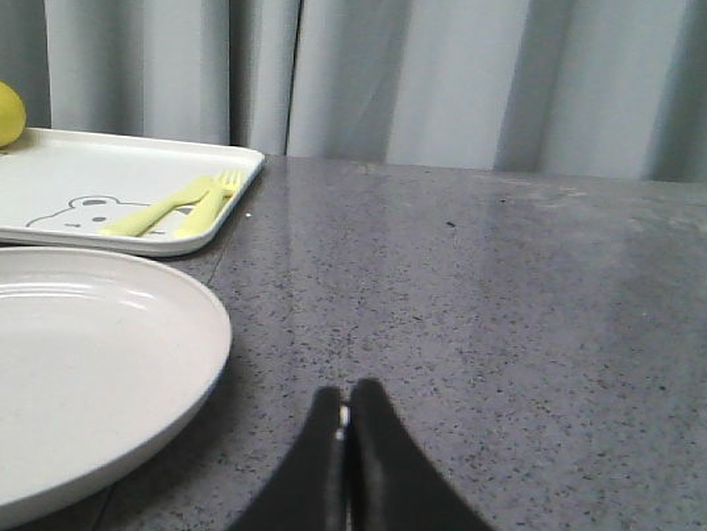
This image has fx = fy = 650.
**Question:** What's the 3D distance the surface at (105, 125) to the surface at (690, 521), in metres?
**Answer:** That's roughly 0.661 m.

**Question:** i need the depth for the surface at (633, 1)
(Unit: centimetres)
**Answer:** Maybe 66.0 cm.

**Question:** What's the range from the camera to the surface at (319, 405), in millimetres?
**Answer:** It's 103 mm away.

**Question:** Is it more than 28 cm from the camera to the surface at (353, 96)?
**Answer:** yep

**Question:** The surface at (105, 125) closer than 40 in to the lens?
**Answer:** yep

